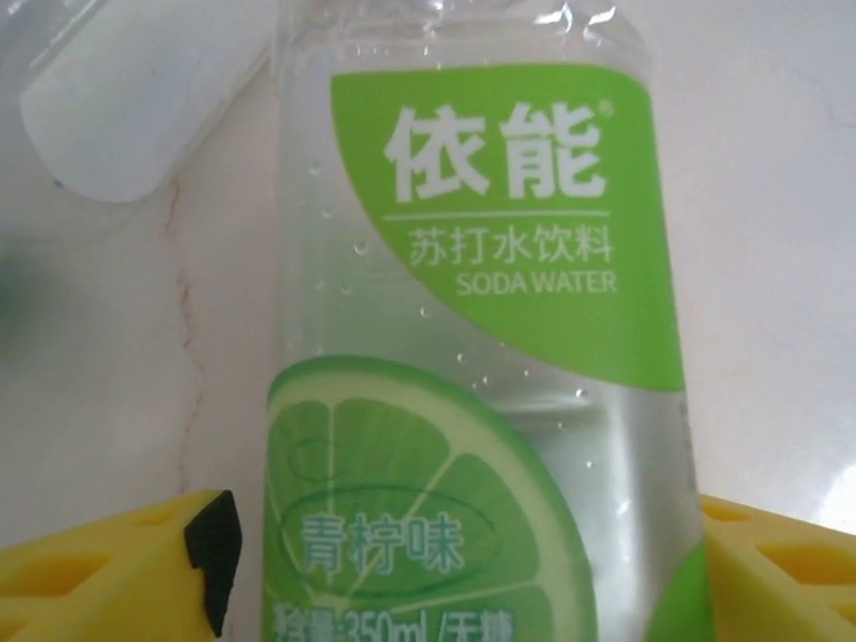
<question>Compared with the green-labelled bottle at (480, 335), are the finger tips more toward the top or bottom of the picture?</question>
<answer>The finger tips are closer to the bottom edge than the green-labelled bottle at (480, 335).</answer>
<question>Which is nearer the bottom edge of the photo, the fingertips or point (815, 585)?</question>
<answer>Point (815, 585) is nearer the bottom of the photo than the fingertips.</answer>
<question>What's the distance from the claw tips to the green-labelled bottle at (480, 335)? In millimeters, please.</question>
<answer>About 45 millimeters straight-line.</answer>
